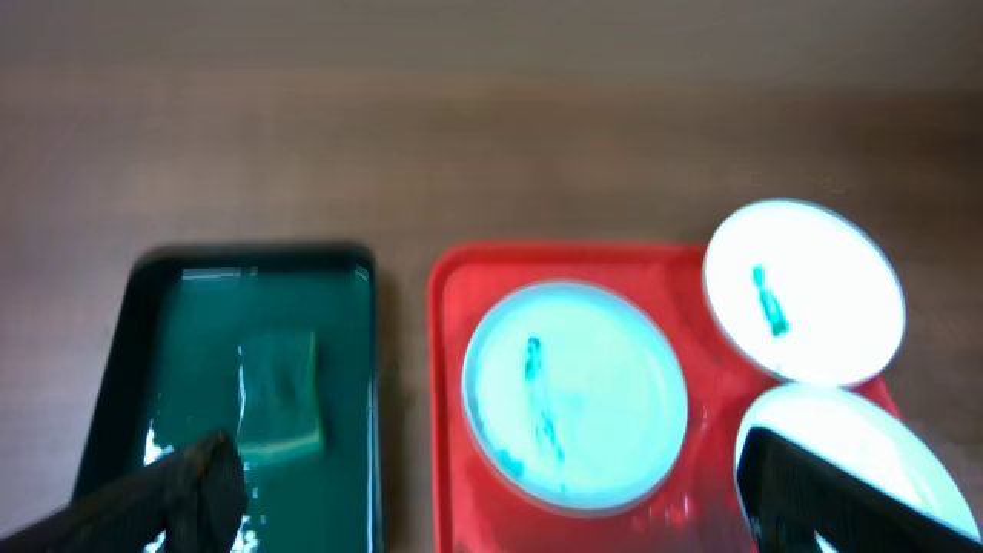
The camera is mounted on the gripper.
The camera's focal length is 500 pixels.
Operator: gripper has to go left to reach the dark green tray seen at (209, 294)?
Robot: Yes
Operator: In which direction and by how much should the end effector translate sideways to align with the sponge? I need it in cm. Answer in a sentence.
Robot: Relative to the jaws, the side-to-side position of the sponge is 15.1 centimetres left.
Operator: How far does the arm still need to advance before the fingertips are even with the sponge? I need it in cm. Answer in a sentence.
Robot: Measured along the approach axis, the fingertips are short of the sponge by 19.5 centimetres.
